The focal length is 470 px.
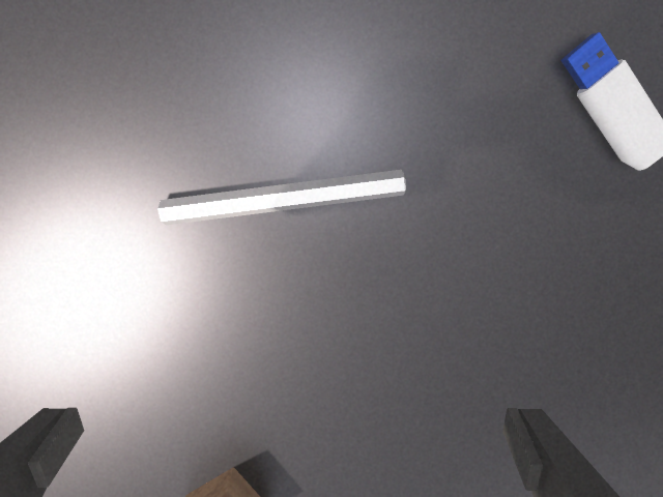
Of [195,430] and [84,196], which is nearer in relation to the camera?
[84,196]

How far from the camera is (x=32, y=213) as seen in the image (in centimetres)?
16.4

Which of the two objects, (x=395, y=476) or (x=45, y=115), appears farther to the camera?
(x=395, y=476)

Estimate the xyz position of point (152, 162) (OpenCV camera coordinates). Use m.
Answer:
(-0.060, -0.029, 0.160)

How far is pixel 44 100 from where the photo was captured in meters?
0.154

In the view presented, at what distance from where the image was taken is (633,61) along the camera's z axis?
0.506 feet

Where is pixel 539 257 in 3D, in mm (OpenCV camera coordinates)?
(76, 3, 173)

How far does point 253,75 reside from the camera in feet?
0.502

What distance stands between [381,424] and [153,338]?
0.096 metres

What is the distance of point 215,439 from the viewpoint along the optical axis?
19.2cm

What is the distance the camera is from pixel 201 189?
0.163 meters

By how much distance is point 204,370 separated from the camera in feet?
0.601

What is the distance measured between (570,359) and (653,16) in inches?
4.84

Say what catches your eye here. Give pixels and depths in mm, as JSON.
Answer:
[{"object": "plug", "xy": [616, 103], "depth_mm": 151}]

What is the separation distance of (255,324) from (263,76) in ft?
0.290

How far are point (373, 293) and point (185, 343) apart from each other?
0.074 m

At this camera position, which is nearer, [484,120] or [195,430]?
[484,120]

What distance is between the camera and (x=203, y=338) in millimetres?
179
